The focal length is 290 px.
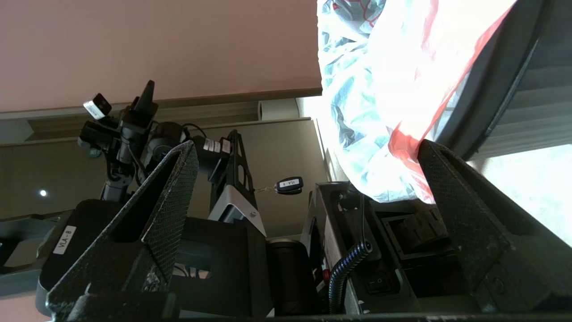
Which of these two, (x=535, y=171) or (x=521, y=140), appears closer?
(x=521, y=140)

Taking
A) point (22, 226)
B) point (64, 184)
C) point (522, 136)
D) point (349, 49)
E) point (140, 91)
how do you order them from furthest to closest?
point (64, 184), point (140, 91), point (22, 226), point (349, 49), point (522, 136)

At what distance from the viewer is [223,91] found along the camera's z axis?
76.0 centimetres

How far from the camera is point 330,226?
45.7cm

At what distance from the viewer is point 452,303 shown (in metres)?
0.428

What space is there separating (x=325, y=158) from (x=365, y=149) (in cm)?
120.5

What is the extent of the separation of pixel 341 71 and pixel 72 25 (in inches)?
25.38

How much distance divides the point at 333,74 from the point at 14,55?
721 mm

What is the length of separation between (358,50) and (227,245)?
1.108ft

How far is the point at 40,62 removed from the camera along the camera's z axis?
0.634 meters

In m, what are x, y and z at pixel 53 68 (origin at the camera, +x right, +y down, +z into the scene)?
(-0.522, -0.209, 0.646)

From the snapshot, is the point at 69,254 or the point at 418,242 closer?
the point at 69,254

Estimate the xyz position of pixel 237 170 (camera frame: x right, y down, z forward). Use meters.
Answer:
(-0.105, 0.017, 0.613)

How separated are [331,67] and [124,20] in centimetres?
57.2

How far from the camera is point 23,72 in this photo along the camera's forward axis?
635 millimetres

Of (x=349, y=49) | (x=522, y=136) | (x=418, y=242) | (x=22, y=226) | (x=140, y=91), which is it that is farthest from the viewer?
(x=140, y=91)

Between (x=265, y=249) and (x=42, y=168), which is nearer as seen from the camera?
(x=265, y=249)

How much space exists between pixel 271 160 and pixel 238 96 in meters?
0.641

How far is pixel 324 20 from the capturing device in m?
0.301

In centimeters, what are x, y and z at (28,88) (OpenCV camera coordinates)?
(-57.8, -16.3, 64.7)

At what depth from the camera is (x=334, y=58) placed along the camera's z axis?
0.966ft

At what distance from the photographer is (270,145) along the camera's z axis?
1.408m

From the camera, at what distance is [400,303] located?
36.9 cm
